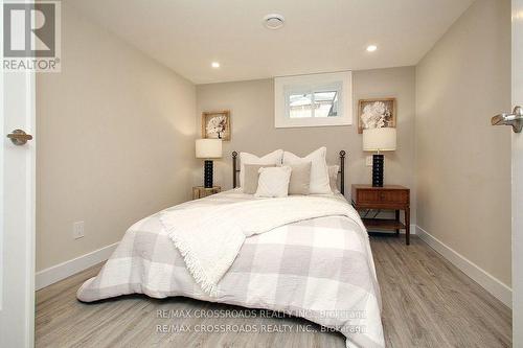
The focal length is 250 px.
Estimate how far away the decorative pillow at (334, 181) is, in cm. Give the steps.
Edge pixels: (333, 164), (335, 193)
Real size ≈ 36.4 cm
Size in the image = √((335 - 333)² + (193 - 164)²) = 29 px
Distance from the camera = focal length · real size / size in the image = 250 · 36.4 / 29 = 313.8 cm
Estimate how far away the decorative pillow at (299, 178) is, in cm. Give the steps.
Edge pixels: (300, 160), (299, 195)
Real size ≈ 36.3 cm
Size in the image = √((300 - 299)² + (195 - 160)²) = 35 px
Distance from the camera = focal length · real size / size in the image = 250 · 36.3 / 35 = 259.3 cm
